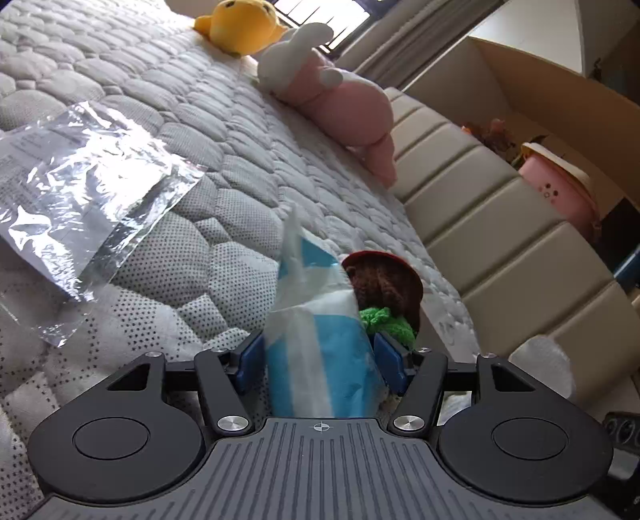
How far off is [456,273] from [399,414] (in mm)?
657

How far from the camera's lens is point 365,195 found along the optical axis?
0.573 m

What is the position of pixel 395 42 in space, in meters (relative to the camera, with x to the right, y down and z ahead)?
(0.509, -1.490, 1.562)

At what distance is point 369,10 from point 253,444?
2.344m

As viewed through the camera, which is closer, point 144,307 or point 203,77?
point 144,307

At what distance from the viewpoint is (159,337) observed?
0.113 m

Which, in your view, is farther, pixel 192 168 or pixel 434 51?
pixel 434 51

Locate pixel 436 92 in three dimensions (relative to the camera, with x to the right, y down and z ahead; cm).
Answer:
(58.0, -85.5, 123.4)

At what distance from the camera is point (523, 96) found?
1080 millimetres

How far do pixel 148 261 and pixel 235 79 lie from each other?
1.839 ft

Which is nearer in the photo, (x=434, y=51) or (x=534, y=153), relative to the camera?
(x=534, y=153)

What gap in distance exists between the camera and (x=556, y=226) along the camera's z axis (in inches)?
19.90

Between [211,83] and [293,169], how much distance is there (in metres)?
0.227

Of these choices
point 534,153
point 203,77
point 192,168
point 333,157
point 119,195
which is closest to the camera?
point 119,195

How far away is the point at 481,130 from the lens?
1068 mm

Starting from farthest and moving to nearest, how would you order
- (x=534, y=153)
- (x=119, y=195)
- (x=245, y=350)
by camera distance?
(x=534, y=153)
(x=119, y=195)
(x=245, y=350)

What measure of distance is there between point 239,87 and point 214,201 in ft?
1.387

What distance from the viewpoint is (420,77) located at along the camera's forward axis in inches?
46.91

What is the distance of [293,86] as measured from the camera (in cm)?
61.2

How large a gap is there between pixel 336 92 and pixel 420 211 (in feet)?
1.289

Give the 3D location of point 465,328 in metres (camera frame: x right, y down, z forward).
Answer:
(0.273, 0.120, 0.505)

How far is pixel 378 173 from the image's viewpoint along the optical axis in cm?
81.7

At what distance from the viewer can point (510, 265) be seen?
0.555 meters
